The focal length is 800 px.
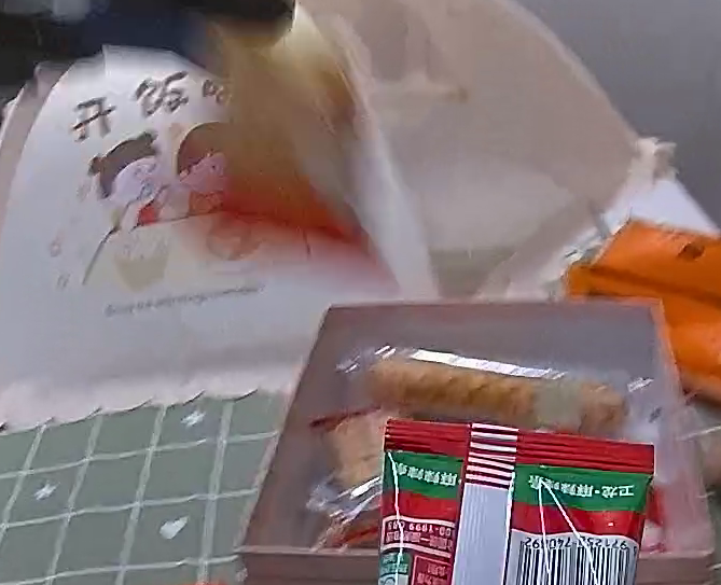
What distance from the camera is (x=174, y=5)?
0.185 metres

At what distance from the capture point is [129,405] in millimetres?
543

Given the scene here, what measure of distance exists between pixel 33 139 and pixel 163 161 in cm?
11.5

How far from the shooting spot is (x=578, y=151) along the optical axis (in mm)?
741

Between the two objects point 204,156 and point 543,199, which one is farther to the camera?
point 543,199

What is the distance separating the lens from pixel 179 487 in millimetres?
463

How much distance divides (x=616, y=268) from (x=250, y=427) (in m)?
0.249

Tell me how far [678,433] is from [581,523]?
0.248 m

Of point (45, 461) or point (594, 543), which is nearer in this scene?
point (594, 543)

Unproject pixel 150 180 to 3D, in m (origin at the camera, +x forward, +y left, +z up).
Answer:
(0.567, 0.152, 0.085)

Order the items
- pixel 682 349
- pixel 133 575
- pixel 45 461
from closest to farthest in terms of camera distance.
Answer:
pixel 133 575
pixel 682 349
pixel 45 461

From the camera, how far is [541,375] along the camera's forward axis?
440 millimetres

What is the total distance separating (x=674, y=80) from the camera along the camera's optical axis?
2.006 meters

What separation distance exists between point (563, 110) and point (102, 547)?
557mm

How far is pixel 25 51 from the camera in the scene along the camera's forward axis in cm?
18.0

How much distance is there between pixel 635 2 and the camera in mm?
1915

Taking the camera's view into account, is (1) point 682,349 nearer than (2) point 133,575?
No

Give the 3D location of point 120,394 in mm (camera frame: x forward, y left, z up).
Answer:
(553, 172, -66)

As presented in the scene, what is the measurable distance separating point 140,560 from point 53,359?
0.705 feet

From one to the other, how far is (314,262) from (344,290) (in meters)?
0.028

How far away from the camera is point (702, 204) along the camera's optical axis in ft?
7.139

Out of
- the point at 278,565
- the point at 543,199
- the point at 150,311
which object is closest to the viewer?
the point at 278,565

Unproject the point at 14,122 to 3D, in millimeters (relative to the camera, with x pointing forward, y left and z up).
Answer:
(826, 384, 203)
